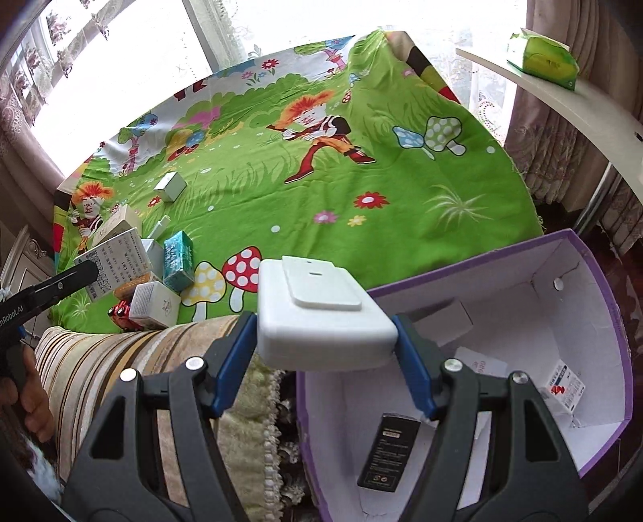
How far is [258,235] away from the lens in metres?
0.266

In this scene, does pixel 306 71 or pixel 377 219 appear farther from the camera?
pixel 306 71

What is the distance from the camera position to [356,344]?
9.6 cm

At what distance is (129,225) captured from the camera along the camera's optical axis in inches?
11.99

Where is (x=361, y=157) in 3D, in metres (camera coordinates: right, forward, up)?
(0.046, 0.305, 0.121)

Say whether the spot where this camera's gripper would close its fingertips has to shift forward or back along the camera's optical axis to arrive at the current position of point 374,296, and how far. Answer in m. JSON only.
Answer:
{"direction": "forward", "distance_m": 0.064}

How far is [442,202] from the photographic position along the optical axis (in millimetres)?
219

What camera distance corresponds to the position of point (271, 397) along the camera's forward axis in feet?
0.460

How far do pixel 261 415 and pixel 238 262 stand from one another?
0.161 m

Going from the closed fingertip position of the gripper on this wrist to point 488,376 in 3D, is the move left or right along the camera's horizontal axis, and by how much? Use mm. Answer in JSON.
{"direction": "right", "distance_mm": 59}

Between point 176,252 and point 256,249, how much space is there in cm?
9.7

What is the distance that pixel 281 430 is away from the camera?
0.140 metres

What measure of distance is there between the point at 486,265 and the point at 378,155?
192 millimetres

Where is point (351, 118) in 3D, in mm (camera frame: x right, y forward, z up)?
(42, 360, 212)

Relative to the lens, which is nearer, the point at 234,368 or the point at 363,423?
the point at 234,368

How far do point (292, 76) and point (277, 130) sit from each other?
0.191 m

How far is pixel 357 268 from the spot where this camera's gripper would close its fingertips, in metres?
0.086

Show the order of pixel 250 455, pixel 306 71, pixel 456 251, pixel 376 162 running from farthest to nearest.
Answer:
pixel 306 71 > pixel 376 162 > pixel 456 251 > pixel 250 455

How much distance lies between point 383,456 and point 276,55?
782mm

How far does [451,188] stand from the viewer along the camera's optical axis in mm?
228

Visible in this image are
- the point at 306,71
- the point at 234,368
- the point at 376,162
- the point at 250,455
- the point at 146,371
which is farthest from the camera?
the point at 306,71

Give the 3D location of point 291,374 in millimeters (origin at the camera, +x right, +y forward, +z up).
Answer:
(-26, 172, -96)

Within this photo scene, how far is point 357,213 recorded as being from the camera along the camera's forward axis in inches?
9.78

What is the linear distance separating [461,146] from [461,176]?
0.044 meters

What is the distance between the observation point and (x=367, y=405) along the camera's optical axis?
0.754ft

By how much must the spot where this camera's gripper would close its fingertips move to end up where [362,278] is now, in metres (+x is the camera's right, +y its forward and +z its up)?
(0.029, 0.074, 0.013)

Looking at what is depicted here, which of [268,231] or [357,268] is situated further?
[268,231]
